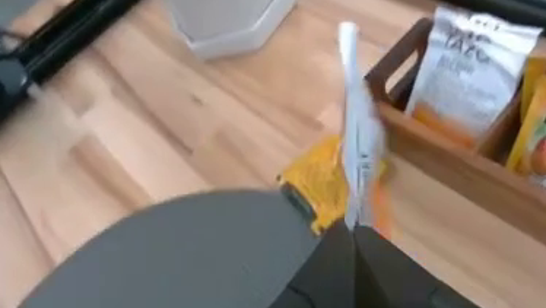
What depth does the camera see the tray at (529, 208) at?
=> It's 10 inches away.
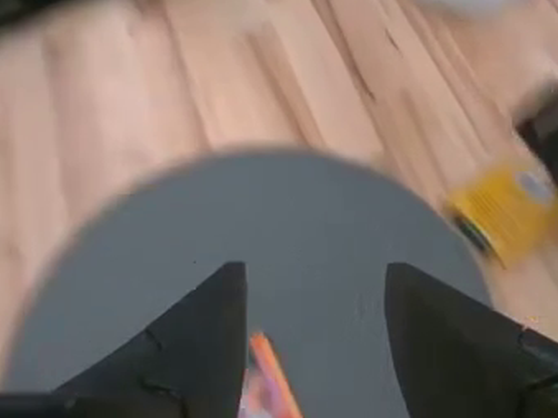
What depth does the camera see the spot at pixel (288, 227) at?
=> It's 16 inches away.
